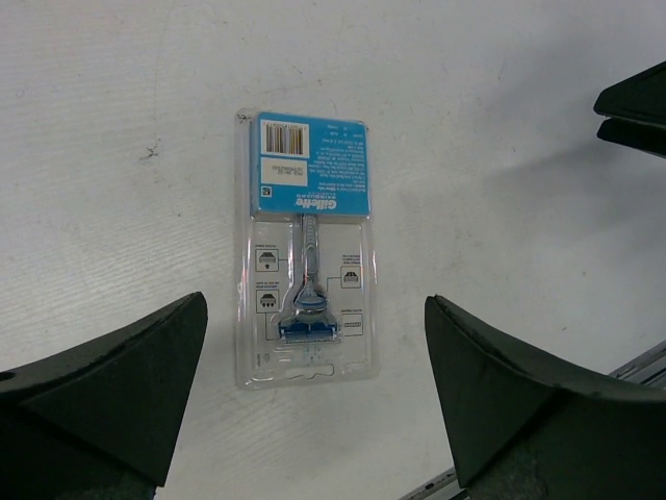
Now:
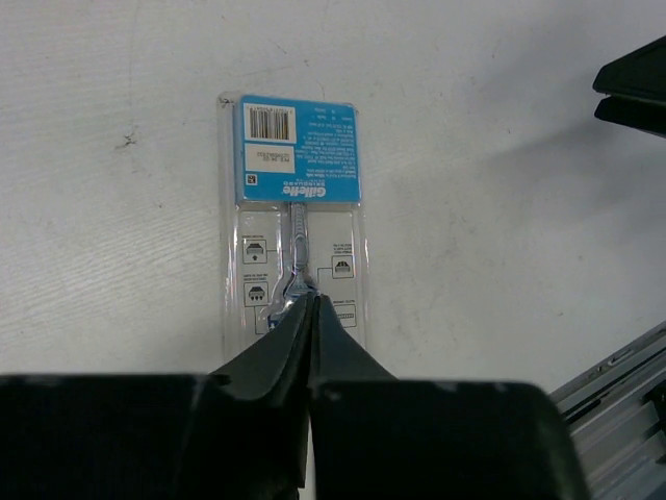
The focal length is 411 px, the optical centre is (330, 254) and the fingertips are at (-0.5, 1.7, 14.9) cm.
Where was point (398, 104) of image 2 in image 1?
[406, 122]
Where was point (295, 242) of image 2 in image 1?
[306, 252]
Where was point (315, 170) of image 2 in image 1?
[327, 183]
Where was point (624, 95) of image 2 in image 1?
[623, 117]
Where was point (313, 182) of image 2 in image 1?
[325, 195]
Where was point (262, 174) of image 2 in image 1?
[277, 187]
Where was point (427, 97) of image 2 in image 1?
[435, 116]
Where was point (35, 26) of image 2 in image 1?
[70, 46]
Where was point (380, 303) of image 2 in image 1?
[386, 313]
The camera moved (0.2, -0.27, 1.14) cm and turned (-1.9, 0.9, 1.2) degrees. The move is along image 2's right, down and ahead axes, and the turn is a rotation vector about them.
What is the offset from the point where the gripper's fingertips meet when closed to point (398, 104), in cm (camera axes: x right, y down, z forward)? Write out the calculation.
In image 1: (406, 122)
Lens distortion: small
With the camera's turn undone = (406, 122) rotated by (1.9, -0.9, -1.2) degrees = (397, 106)
Shift in y = 106 − 104 = 2 px, too small to triangulate
Estimated depth ≈ 32.2 cm
Right of the camera = (x − centre x) × depth / focal length = (398 − 330) × 32.2 / 411 = 5.3 cm
Down from the camera = (y − centre y) × depth / focal length = (104 − 254) × 32.2 / 411 = -11.8 cm
Offset = (right, down, depth) − fingertips = (5.3, -11.8, 32.2) − (-0.5, 1.7, 14.9) = (5.8, -13.5, 17.3) cm
Between the fingers? no
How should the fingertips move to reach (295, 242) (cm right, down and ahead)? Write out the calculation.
In image 1: (306, 252)
Lens distortion: small
With the camera's turn undone = (306, 252) rotated by (1.9, -0.9, -1.2) degrees = (299, 239)
Shift in x = 299 − 295 = 4 px, too small to triangulate
Estimated depth ≈ 28.1 cm
Right of the camera = (x − centre x) × depth / focal length = (295 − 330) × 28.1 / 411 = -2.4 cm
Down from the camera = (y − centre y) × depth / focal length = (242 − 254) × 28.1 / 411 = -0.8 cm
Offset = (right, down, depth) − fingertips = (-2.4, -0.8, 28.1) − (-0.5, 1.7, 14.9) = (-1.9, -2.5, 13.2) cm
Between the fingers? no
